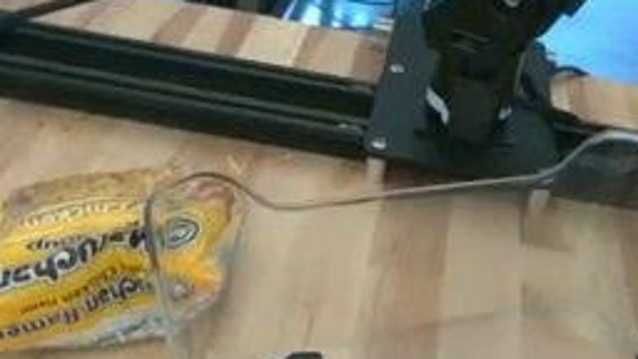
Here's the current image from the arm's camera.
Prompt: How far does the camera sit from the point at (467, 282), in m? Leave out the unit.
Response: 0.446

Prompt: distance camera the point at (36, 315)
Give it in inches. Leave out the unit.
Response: 14.2

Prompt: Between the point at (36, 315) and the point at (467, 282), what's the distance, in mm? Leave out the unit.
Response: 221

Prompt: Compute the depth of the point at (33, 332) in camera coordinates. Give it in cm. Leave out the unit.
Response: 36.3

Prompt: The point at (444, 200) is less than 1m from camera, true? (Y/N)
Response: Y

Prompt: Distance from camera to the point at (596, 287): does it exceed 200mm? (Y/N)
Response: Y

